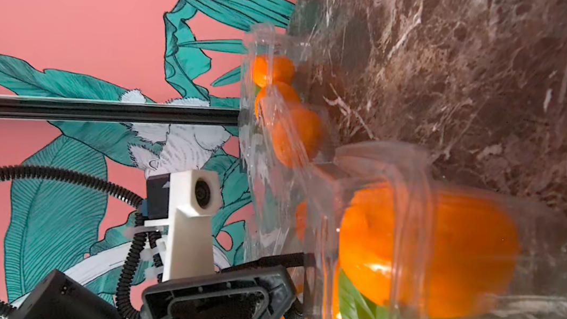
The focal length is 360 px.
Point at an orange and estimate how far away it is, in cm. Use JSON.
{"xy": [280, 72], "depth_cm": 45.5}
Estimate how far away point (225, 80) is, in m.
0.760
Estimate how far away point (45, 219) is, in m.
0.777
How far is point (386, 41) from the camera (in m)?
0.278
